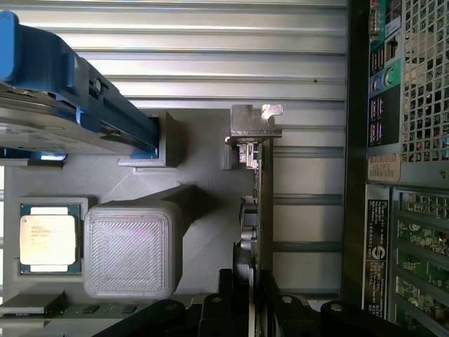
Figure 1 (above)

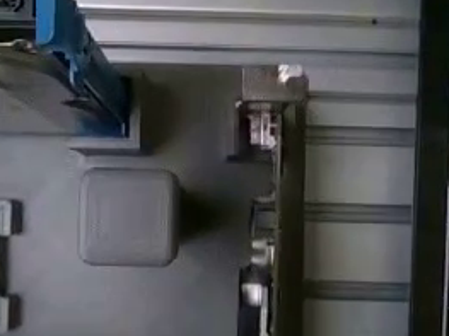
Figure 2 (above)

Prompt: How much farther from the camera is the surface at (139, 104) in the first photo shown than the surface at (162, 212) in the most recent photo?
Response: 3.4 cm.

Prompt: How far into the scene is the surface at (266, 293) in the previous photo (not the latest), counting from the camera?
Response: 11.4 cm.

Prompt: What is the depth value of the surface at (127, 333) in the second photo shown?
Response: 33.0 cm.

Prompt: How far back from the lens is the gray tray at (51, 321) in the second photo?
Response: 32.9 cm.

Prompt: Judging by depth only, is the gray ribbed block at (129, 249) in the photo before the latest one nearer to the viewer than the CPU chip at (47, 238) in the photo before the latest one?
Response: Yes.

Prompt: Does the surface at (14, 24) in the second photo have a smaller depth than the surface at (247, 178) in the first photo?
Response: Yes.

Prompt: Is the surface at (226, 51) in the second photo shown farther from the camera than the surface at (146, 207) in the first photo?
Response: Yes.

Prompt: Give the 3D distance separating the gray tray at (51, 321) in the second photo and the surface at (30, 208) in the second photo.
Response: 5.7 cm.

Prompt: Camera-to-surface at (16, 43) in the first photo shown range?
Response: 6.1 cm.

